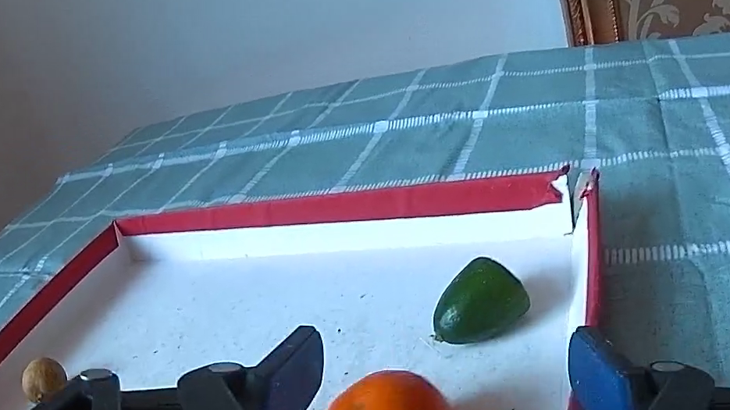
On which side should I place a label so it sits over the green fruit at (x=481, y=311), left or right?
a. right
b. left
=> a
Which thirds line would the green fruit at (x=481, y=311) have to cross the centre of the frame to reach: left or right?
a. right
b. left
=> b
